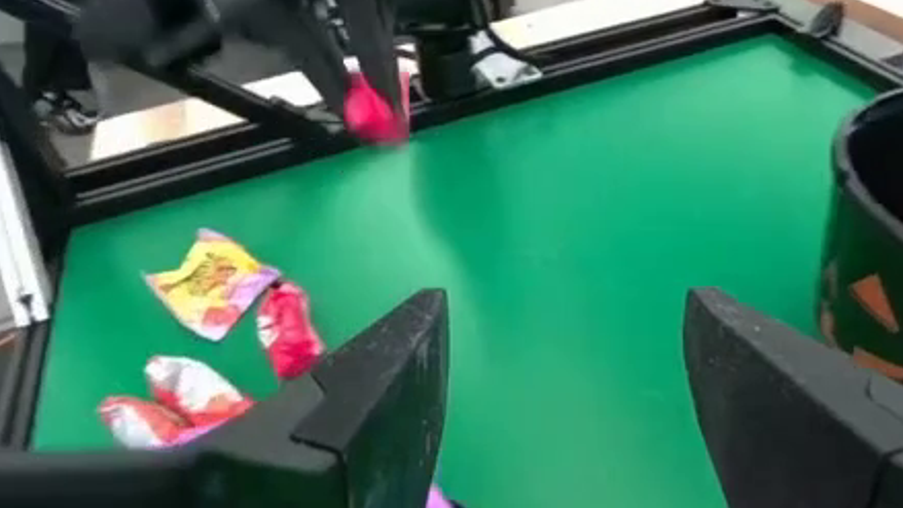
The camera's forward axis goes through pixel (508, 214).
1. Suppose the fingertips of the gripper sit at the origin. Along the camera axes, x right, y down, z forward, where is the red candy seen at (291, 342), in centimeters?
(-14.6, 6.7, 31.2)
2. Output the position of the yellow candy packet relative to the camera: x, y, z in centimeters, axes x right, y down, z forward.
(-21.2, 5.8, 48.1)
